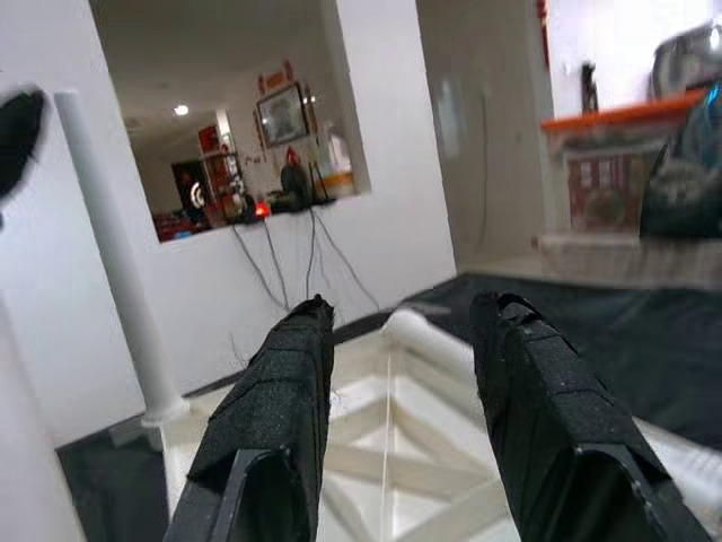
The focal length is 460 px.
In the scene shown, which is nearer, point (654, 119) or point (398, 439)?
point (398, 439)

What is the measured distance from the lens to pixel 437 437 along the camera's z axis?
40.1cm

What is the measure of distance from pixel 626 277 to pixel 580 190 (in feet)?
0.71

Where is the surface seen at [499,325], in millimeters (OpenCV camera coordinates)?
(25, 11, 83)

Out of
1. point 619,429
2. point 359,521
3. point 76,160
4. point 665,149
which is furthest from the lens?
point 665,149

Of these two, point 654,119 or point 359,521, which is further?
point 654,119

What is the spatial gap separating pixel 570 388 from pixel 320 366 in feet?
0.13

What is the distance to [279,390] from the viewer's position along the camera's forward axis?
2.68 inches

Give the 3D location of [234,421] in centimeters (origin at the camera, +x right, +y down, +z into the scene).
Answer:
(-1.8, 2.3, 6.5)

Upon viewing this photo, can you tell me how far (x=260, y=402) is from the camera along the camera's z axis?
67 mm

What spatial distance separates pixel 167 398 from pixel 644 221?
932mm

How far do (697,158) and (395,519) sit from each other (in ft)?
3.01

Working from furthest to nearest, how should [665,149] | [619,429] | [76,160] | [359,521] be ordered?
[665,149] → [76,160] → [359,521] → [619,429]

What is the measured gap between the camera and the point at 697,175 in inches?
34.30

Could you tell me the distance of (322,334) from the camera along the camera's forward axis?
8.6 cm

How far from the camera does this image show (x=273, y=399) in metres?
0.07

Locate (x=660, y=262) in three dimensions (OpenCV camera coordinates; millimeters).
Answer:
(610, -3, 916)

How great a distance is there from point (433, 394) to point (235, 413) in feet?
1.40

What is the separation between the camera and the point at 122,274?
50.3cm

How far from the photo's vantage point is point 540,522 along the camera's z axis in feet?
0.22

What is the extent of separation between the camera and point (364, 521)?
32.0 cm

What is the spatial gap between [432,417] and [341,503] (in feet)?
0.42
